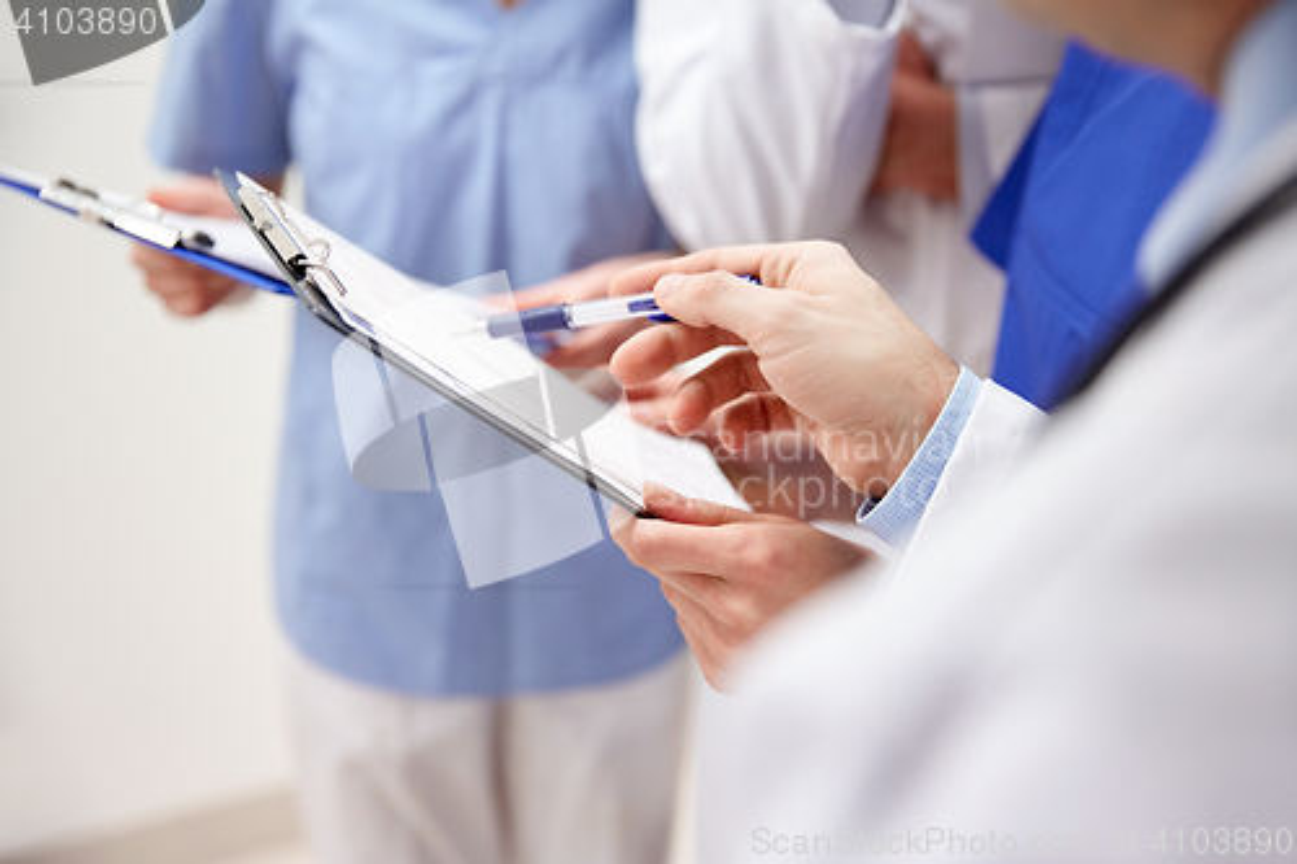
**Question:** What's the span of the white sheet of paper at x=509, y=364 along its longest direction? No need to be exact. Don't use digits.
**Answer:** Two hundred seventy-two millimetres

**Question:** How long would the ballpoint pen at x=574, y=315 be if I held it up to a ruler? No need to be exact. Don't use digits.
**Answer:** One hundred fifty-five millimetres

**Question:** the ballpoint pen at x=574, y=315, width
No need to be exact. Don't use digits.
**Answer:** Twelve millimetres

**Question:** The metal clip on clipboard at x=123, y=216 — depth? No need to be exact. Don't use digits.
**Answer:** Six hundred twenty-five millimetres

